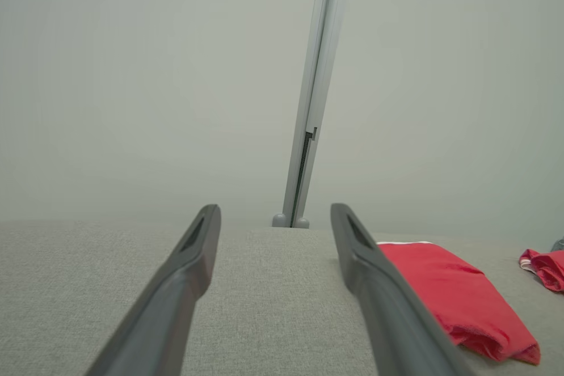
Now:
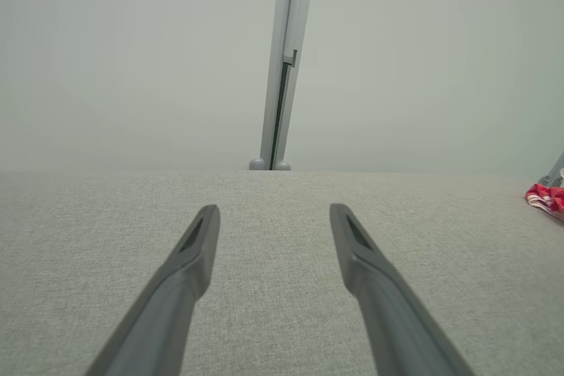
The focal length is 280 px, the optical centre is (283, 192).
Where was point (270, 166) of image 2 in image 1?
[291, 222]
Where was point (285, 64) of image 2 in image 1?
[307, 135]
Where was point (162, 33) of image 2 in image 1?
[210, 113]
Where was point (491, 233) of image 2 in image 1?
hidden
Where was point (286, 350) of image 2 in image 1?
[298, 366]
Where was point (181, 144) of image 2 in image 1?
[215, 200]
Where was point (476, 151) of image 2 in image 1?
[485, 215]
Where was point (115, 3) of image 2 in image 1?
[176, 91]
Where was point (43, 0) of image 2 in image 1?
[123, 87]
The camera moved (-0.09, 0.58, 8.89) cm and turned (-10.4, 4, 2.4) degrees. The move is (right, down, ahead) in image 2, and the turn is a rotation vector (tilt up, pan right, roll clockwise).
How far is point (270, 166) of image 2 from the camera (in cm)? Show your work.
Match in image 1: (291, 222)
Lens distortion: small
Without the rotation = (291, 222) rotated by (10.4, -4, -2.4) degrees = (272, 171)
Parallax in y = 171 - 166 = 5 px, too small to triangulate
Depth by eye: about 76.1 cm
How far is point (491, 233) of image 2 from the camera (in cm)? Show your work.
Match in image 1: hidden, so can't triangulate
Depth by eye: about 31.7 cm
